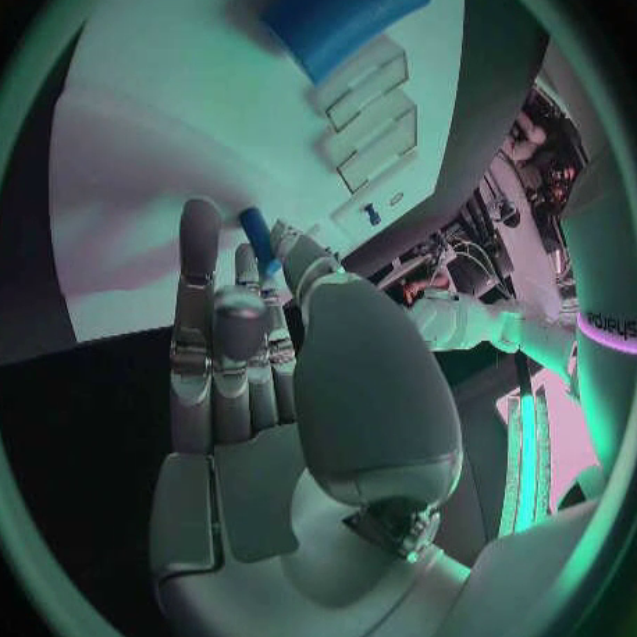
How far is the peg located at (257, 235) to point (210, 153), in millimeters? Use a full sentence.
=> The distance separating the peg located at (257, 235) and point (210, 153) is roughly 51 millimeters.
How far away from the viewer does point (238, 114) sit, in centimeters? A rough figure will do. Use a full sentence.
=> From where the picture was taken, point (238, 114) is about 7 centimeters away.
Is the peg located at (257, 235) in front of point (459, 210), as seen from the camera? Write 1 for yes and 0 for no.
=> 1
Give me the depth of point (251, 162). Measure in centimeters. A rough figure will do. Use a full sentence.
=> In camera coordinates, point (251, 162) has a depth of 9 centimeters.
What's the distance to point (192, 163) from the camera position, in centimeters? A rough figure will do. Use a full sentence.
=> Along the camera's viewing axis, point (192, 163) is 7 centimeters out.
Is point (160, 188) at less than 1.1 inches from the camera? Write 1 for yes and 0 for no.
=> 0
